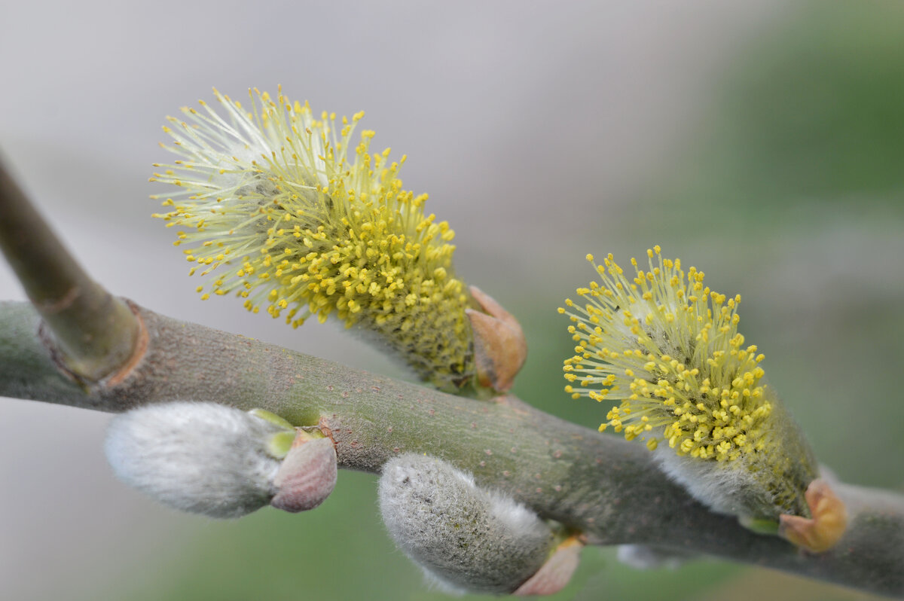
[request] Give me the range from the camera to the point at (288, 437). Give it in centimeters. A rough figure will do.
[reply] About 8 centimeters
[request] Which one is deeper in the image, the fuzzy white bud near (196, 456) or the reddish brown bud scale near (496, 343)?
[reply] The reddish brown bud scale
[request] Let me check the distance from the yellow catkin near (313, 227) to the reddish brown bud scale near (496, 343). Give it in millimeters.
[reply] About 21 millimeters
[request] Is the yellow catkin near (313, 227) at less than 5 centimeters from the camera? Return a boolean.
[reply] False
